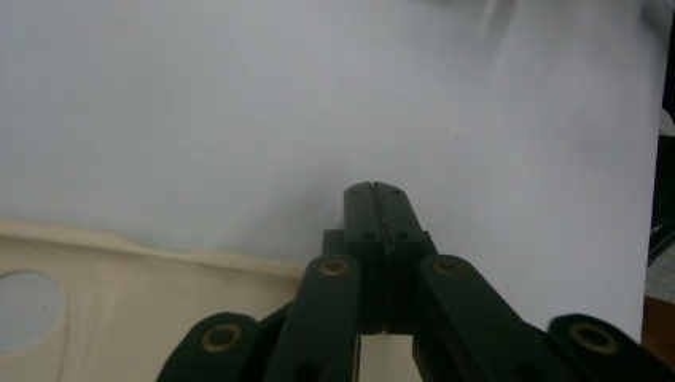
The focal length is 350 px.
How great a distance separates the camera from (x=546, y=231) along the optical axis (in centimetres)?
16.0

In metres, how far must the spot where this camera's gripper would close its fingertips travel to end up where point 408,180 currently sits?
0.027

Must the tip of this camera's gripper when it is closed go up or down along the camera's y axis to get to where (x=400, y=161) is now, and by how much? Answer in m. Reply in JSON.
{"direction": "up", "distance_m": 0.019}

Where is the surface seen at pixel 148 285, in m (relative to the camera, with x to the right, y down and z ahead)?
(-0.046, 0.023, 0.083)

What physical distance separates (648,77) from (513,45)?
113mm

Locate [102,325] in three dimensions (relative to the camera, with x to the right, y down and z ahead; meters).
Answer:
(-0.053, 0.030, 0.078)

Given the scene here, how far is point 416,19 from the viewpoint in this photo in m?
0.160

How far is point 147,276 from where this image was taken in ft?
0.273

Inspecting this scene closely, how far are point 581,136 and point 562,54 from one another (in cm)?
4.9

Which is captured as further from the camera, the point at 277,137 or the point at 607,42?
the point at 607,42

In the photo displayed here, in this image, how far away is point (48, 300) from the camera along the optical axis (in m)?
0.076

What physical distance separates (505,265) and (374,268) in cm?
9.2

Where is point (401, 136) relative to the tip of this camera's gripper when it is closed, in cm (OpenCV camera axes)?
(1.7, -3.0, 2.8)

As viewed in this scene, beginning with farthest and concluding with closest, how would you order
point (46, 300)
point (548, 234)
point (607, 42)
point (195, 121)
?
1. point (607, 42)
2. point (548, 234)
3. point (195, 121)
4. point (46, 300)

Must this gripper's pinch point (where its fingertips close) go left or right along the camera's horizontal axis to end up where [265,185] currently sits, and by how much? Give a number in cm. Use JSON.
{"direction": "left", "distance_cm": 3.1}

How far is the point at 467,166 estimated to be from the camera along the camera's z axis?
151 millimetres

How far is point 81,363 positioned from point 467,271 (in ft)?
0.276

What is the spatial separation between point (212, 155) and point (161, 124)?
1.5 centimetres

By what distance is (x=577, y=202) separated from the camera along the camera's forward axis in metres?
0.171

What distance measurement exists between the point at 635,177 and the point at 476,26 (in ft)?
0.405

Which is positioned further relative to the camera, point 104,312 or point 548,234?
point 548,234

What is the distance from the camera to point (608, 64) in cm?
20.6

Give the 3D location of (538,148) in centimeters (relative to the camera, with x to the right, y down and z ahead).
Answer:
(9.8, -2.1, 16.8)

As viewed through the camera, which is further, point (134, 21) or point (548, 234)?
point (548, 234)

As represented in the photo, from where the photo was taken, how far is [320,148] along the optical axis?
0.119 m

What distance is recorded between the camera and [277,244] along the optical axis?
9.7cm

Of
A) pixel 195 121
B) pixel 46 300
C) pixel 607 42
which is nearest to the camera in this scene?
pixel 46 300
